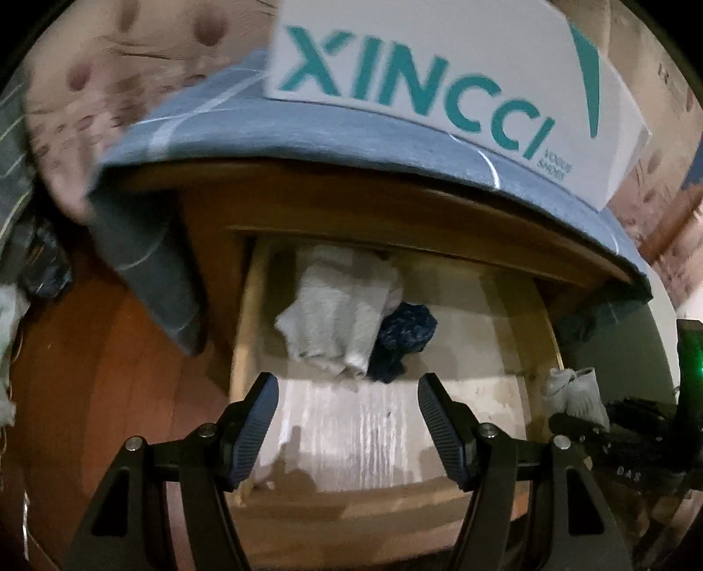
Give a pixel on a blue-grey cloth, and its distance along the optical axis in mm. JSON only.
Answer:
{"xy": [308, 128], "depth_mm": 77}

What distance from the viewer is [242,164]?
100mm

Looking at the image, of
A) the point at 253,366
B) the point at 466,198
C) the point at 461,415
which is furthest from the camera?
the point at 253,366

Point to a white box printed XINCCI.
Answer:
(440, 66)

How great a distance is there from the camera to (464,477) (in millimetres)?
61

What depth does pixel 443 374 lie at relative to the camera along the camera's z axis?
30.0 cm

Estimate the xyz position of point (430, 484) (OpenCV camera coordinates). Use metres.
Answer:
(0.087, 0.191, 0.226)

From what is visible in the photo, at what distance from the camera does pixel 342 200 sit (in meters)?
0.147

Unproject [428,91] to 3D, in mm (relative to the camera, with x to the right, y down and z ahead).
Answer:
(43, -111, 105)

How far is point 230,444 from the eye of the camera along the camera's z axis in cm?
6.7

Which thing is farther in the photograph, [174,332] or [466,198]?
[174,332]

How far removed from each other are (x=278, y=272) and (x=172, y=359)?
37.2cm

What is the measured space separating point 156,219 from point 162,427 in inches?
18.86

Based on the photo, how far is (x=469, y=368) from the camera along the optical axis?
31.0 centimetres

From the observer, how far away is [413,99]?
4.35 inches

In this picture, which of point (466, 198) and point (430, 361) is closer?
point (466, 198)

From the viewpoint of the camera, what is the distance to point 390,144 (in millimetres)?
82

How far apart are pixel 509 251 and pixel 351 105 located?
0.155 m

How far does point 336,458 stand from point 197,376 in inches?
15.38
